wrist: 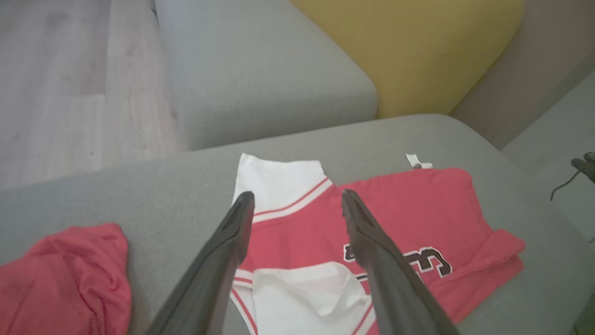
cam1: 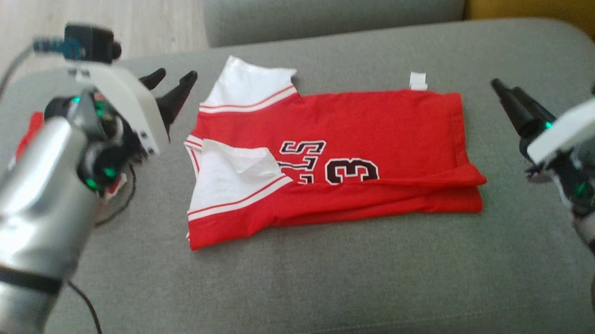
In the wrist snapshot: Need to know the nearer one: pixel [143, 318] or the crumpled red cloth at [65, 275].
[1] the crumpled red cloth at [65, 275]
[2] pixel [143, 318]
1
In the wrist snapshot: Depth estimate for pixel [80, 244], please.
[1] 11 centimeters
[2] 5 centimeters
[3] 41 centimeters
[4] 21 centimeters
4
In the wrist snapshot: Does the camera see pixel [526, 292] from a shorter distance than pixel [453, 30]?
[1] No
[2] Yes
2
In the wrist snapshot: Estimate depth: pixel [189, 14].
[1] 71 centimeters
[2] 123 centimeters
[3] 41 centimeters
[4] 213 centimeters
1
